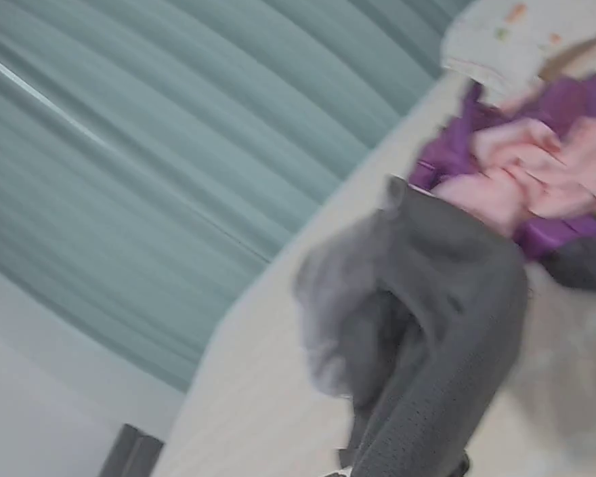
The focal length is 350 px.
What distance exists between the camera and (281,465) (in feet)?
1.411

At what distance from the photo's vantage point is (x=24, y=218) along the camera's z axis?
81.72 inches

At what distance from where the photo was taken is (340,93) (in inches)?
56.37

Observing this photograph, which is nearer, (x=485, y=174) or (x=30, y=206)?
(x=485, y=174)

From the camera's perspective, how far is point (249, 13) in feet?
4.369

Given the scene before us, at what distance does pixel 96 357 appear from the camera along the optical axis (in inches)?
98.66

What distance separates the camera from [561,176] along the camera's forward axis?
0.850 feet

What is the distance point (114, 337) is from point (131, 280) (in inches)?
27.45

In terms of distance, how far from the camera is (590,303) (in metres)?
0.206

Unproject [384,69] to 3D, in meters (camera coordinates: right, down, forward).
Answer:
(0.331, -0.692, 1.350)

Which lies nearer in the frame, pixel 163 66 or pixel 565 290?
pixel 565 290

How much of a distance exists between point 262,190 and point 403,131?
2.803 ft

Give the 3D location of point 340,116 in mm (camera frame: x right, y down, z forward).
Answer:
(172, -522, 1481)

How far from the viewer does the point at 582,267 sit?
0.727ft

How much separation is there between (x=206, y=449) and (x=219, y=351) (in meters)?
0.607

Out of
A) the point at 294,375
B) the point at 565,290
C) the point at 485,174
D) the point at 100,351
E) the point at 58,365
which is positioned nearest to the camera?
the point at 565,290

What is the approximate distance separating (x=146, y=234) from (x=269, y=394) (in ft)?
5.306

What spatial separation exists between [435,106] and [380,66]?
0.565m

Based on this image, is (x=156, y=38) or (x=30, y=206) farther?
(x=30, y=206)

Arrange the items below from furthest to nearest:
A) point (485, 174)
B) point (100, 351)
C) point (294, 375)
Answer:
point (100, 351) → point (294, 375) → point (485, 174)

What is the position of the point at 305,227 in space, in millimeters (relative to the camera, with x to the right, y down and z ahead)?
(29, -41, 1350)

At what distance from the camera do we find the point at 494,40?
52.3 cm

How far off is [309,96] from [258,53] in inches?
10.92
